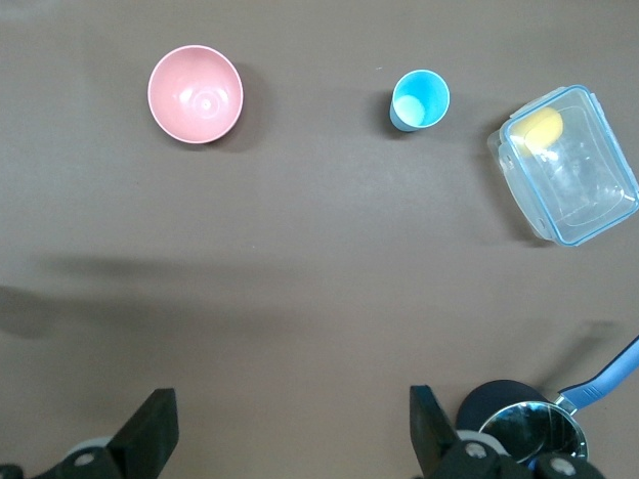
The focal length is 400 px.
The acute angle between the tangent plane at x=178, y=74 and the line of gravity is 51°.
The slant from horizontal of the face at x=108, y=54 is 0°.
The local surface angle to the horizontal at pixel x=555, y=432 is 19°.
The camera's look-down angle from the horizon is 85°.
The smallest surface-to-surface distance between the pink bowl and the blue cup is 8.3 inches.
